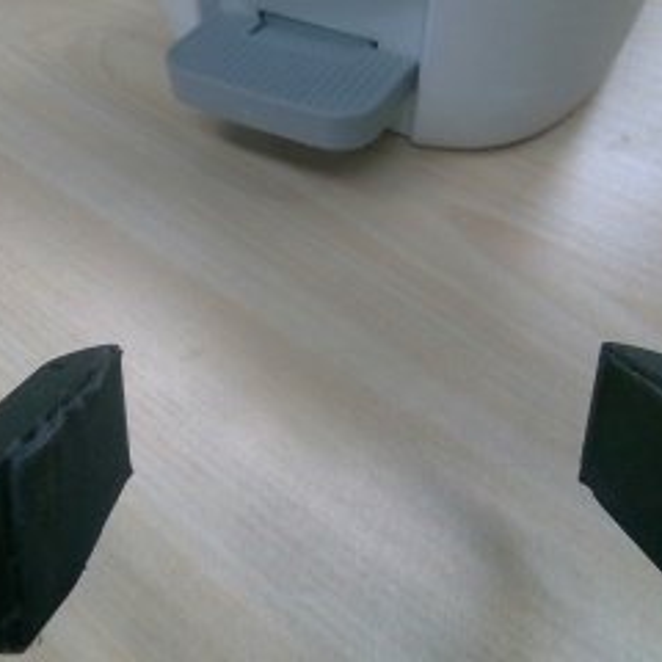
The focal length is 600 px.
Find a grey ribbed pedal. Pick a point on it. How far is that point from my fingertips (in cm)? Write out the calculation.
Where the fingertips would meet: at (347, 365), depth ≈ 11.2 cm
Grey ribbed pedal: at (293, 78), depth ≈ 17.0 cm
Ahead = object depth − fingertip depth = 17.0 − 11.2 = 5.8 cm
Right of the fingertips ≈ -1.0 cm
Down from the fingertips ≈ -7.8 cm
Total distance = √(ahead² + right² + down²) = √(5.8² + (-1.0)² + (-7.8)²) = 9.8 cm
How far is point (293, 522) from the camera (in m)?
0.13
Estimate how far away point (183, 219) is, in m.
0.18
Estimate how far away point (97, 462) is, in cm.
7.8
